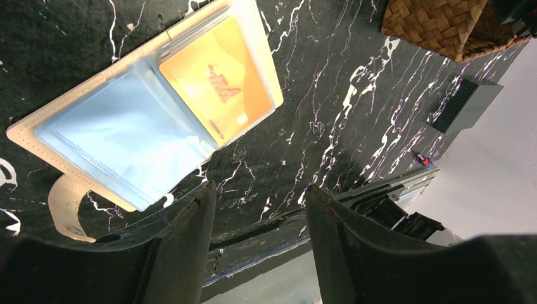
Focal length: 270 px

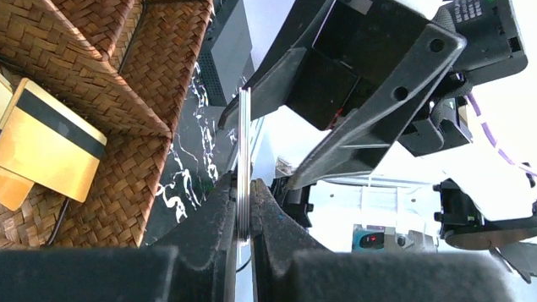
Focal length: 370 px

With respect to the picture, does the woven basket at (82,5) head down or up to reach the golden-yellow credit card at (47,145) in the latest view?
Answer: down
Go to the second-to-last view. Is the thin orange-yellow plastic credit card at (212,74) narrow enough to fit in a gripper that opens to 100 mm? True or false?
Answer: true
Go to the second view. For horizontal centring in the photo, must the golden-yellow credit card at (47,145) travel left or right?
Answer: right
